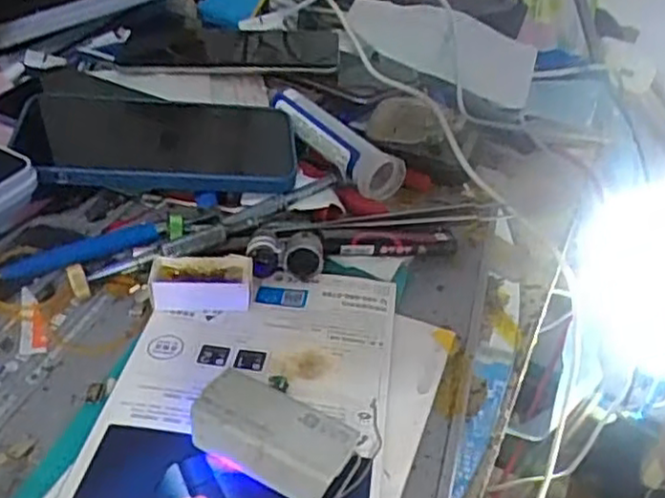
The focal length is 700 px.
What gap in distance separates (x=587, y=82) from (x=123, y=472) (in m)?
0.51

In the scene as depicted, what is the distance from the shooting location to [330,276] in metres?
0.36

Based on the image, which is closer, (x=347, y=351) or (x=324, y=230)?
(x=347, y=351)

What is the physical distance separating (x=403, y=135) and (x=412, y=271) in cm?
12.0

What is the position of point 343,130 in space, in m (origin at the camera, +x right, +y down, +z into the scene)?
(0.007, -0.077, 0.449)

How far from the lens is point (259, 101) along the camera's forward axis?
0.48 meters

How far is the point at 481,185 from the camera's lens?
472 mm

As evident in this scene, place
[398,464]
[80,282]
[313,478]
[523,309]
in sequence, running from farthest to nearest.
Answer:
[523,309] > [80,282] > [398,464] > [313,478]

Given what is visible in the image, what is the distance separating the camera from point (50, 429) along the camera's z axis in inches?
11.26

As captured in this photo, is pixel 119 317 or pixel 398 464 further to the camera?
pixel 119 317

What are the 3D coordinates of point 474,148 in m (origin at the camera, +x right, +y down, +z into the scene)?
(0.098, -0.069, 0.480)

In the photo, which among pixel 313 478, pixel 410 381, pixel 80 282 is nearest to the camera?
pixel 313 478

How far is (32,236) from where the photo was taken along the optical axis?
15.01 inches

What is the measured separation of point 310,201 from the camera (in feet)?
1.36

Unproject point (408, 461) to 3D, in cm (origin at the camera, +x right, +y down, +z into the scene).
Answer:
(3.0, 8.5, 27.8)

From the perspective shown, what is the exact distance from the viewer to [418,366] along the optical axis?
318 millimetres

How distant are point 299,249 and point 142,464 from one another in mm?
131

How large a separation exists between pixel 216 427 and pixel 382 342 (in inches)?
3.85

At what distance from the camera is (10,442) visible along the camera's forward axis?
0.914 ft

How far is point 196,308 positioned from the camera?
33.1 centimetres

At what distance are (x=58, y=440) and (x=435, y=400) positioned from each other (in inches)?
6.19

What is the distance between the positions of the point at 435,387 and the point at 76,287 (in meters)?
0.18

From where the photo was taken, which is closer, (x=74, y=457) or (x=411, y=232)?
(x=74, y=457)
